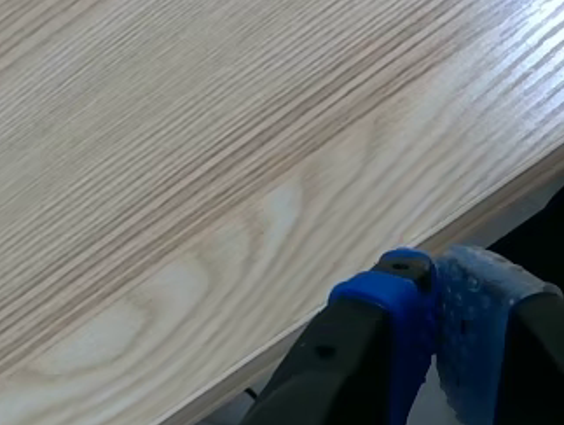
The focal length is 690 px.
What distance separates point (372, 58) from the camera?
181mm

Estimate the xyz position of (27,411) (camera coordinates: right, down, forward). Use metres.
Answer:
(-0.067, 0.053, 0.191)

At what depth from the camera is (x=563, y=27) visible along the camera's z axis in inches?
6.38

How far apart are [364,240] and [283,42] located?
63 mm

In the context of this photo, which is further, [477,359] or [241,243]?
[241,243]

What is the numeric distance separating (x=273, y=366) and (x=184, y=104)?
0.078m

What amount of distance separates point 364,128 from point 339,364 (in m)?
0.101

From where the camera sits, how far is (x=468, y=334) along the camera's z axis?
0.340 ft

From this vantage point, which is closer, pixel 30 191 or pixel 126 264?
pixel 126 264

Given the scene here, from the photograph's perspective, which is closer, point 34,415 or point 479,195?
point 479,195

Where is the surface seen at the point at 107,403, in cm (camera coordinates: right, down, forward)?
(-4.4, 4.9, 18.2)

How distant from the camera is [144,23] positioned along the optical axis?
0.216m

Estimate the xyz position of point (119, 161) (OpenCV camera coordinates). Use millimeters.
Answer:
(-45, -14, 204)

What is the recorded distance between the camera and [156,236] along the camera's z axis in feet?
0.627

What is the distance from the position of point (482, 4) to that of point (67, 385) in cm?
14.7

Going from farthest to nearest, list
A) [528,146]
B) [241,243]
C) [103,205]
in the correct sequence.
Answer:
1. [103,205]
2. [241,243]
3. [528,146]

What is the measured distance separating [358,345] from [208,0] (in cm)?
14.8

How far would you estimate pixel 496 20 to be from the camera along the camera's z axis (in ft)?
0.557

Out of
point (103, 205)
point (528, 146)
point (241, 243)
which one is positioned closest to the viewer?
point (528, 146)

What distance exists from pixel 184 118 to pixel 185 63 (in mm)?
17

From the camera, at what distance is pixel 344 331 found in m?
0.092

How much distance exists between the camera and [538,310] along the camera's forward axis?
3.51 inches

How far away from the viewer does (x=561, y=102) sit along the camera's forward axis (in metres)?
0.157
